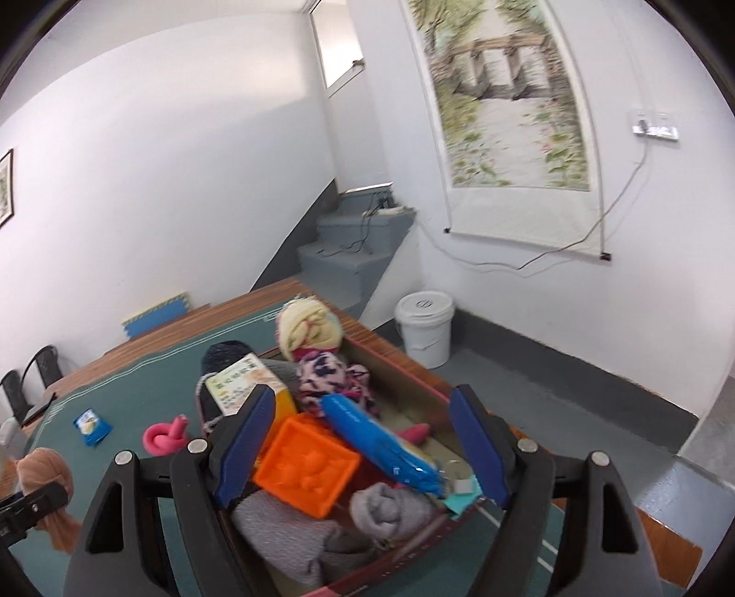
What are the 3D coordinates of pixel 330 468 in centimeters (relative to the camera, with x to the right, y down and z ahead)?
(-2.0, 9.6, 15.6)

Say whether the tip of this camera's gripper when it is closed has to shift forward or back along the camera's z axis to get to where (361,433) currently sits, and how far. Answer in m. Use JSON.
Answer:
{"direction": "forward", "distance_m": 0.033}

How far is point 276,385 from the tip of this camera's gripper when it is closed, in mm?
76

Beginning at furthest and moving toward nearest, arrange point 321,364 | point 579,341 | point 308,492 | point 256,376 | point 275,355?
point 579,341 → point 275,355 → point 321,364 → point 256,376 → point 308,492

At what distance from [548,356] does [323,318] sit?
1168 millimetres

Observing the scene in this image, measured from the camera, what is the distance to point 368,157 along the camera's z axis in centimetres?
169.9

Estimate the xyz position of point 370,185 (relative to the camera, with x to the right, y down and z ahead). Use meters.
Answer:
(0.063, -0.879, 1.802)

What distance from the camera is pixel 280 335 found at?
277 mm

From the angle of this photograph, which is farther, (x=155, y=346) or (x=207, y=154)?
(x=207, y=154)

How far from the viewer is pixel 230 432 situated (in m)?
0.07

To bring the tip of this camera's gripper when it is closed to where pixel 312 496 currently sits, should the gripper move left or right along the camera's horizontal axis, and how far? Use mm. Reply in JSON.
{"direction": "left", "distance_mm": 32}

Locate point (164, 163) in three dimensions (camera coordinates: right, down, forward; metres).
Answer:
(-1.370, -1.045, 1.393)

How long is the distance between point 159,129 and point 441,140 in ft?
6.13

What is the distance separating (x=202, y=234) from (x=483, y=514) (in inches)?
83.32

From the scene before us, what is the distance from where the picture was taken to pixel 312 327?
282 mm

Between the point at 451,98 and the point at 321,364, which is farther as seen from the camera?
the point at 451,98

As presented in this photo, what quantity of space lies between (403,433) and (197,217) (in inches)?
80.03

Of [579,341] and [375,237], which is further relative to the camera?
[375,237]

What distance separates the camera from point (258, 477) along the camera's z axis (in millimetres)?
151

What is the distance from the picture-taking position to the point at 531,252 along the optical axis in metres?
0.96

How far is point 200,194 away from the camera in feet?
5.33

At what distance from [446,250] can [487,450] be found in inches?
55.50

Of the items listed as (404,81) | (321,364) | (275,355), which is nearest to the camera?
(321,364)

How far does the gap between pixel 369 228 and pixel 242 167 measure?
1087mm

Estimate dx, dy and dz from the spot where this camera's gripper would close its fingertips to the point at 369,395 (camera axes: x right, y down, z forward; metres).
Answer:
(0.006, 0.040, 0.127)

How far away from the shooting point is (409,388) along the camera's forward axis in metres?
0.23

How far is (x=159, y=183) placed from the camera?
4.671 ft
